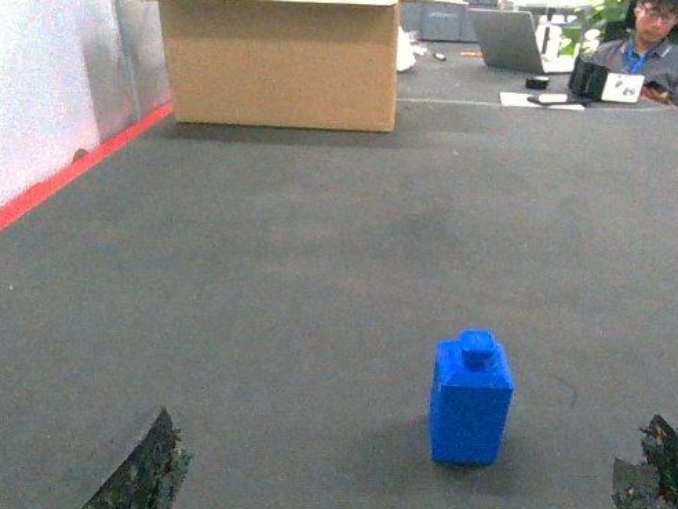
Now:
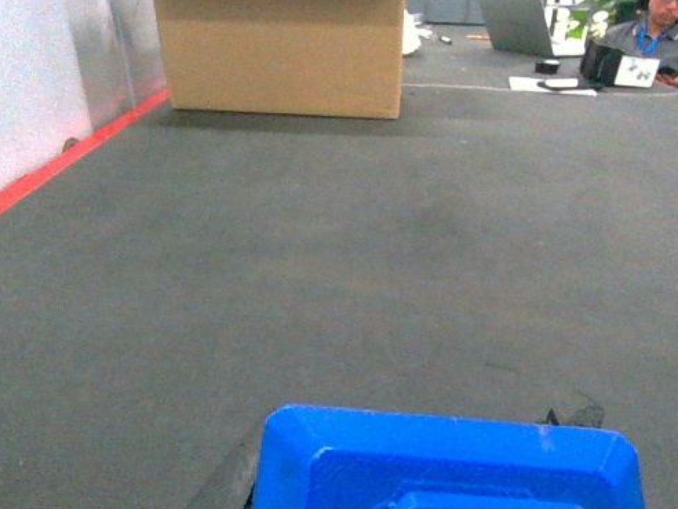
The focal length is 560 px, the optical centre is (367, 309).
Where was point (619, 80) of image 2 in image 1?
[606, 96]
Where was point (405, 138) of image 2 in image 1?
[400, 150]
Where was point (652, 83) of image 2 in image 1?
[637, 99]
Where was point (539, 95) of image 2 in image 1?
[529, 110]
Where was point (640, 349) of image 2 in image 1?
[614, 340]
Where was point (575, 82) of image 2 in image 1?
[564, 97]
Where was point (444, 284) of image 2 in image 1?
[434, 283]
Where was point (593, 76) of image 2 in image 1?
[580, 92]
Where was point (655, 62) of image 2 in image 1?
[640, 78]
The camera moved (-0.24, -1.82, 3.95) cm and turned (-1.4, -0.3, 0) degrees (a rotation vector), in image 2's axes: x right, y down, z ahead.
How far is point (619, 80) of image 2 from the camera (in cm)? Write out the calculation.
In image 1: (606, 96)
Lens distortion: small
Without the rotation = (606, 96) rotated by (1.4, 0.3, 0) degrees = (612, 80)
Shift in x = 612 − 619 = -7 px, too small to triangulate
Depth by eye ≈ 149.5 cm
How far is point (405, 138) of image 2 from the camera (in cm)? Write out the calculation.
In image 1: (400, 150)
Lens distortion: small
Without the rotation = (400, 150) rotated by (1.4, 0.3, 0) degrees = (403, 135)
Shift in y = 135 − 138 = -3 px, too small to triangulate
Depth by eye ≈ 100.5 cm
